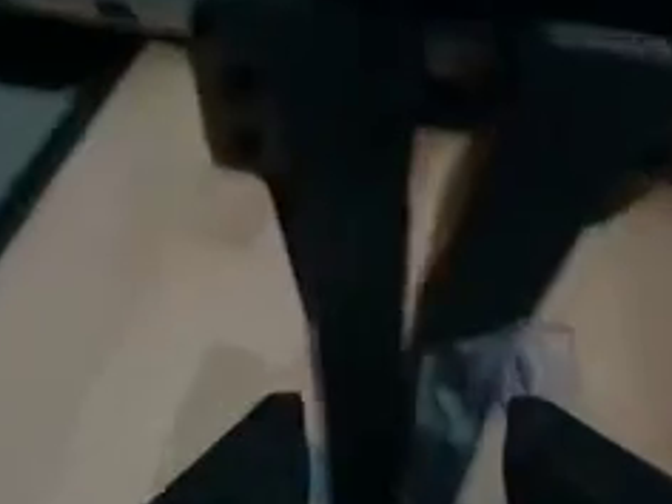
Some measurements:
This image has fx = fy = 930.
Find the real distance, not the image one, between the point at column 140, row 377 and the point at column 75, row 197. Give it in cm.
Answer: ~12.7 centimeters
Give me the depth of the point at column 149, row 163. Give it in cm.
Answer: ~54.1 centimeters
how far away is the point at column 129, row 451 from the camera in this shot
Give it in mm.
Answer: ~409 millimeters
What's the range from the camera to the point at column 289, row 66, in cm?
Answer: ~11.9 centimeters
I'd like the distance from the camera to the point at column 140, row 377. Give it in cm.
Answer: ~43.8 centimeters
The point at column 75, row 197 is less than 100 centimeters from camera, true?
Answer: yes
